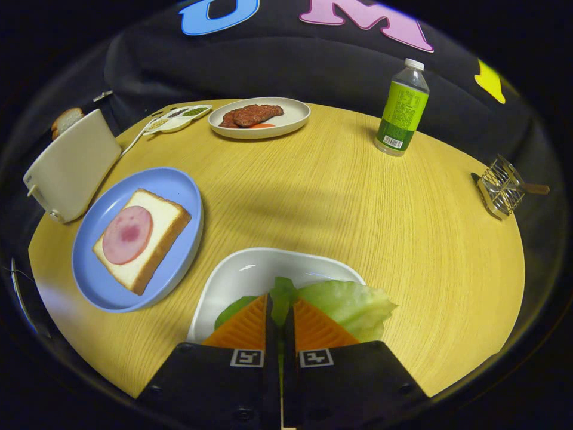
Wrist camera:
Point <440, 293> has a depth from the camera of 14 cm.
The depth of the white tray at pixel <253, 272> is 17 cm.
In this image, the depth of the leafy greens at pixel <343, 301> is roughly 13 cm.
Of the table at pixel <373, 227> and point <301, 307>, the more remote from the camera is the table at pixel <373, 227>.
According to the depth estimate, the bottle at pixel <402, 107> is 21 cm from the camera.
